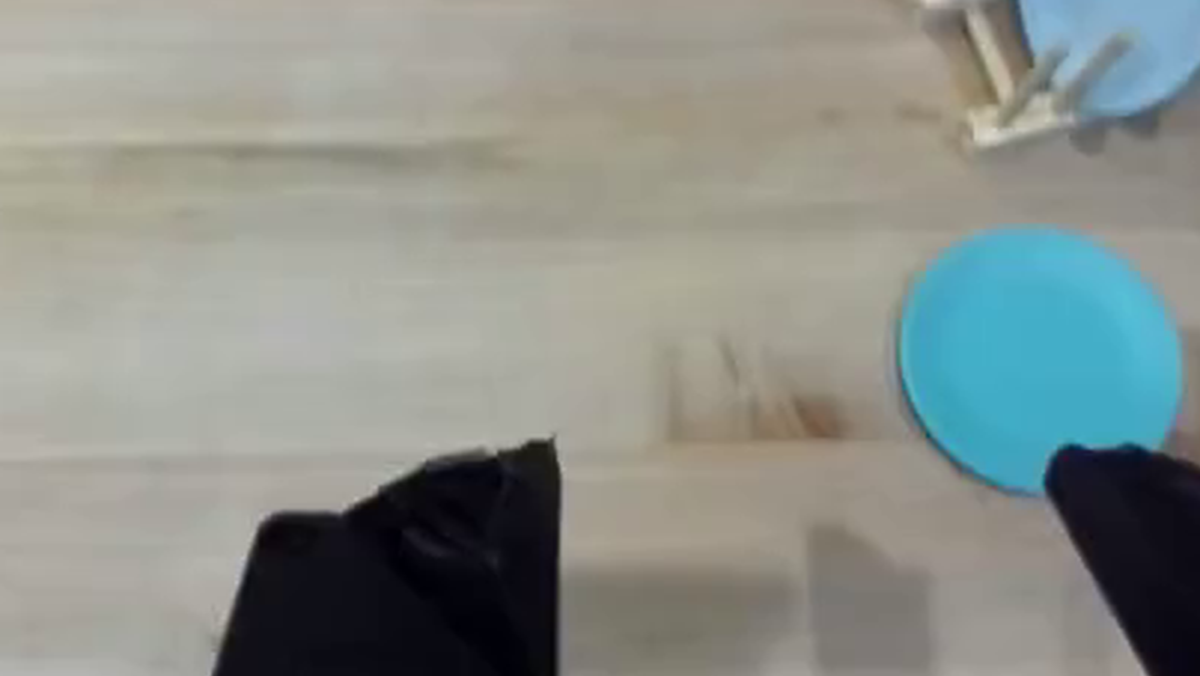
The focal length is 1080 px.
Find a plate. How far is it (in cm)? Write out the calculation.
Pixel: (1040, 346)
Opposite edges: (908, 402), (1164, 304)
Span in the image = √((1164 − 908)² + (402 − 304)²) = 274 px
Physical span ≈ 11.7 cm
Depth = focal length × physical span / span in the image = 1080 × 11.7 / 274 = 46.1 cm
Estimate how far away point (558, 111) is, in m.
0.475
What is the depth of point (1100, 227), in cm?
46.4
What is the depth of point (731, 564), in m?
0.427
